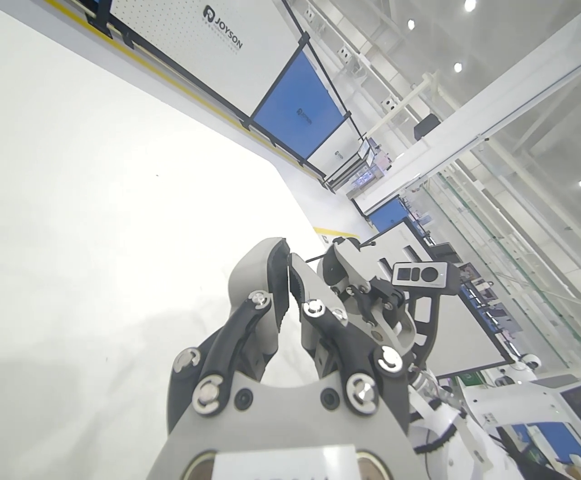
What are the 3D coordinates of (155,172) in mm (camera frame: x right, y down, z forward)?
(-180, -111, 278)

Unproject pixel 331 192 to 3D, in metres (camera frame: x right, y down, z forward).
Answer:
(0.761, -1.045, 3.538)

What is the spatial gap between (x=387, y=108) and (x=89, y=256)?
19.010ft

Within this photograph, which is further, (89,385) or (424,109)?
(424,109)

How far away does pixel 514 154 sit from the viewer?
3564 mm

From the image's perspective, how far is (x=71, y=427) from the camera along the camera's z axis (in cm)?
11.9

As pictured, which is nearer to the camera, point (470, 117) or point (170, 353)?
point (170, 353)

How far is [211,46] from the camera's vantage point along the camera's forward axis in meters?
1.620

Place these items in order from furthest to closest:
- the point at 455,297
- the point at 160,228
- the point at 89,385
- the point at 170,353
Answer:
1. the point at 455,297
2. the point at 160,228
3. the point at 170,353
4. the point at 89,385

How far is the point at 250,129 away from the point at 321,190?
53.65 inches

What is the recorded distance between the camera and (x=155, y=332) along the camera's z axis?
0.600 ft

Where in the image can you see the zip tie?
[316, 257]

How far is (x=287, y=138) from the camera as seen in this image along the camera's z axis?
2.729 meters

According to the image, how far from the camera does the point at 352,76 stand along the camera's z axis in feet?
14.852

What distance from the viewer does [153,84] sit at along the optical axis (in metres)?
1.440

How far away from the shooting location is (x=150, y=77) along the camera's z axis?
1.462 meters

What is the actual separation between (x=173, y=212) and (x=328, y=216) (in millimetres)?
2618

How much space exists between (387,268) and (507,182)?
15.861 feet
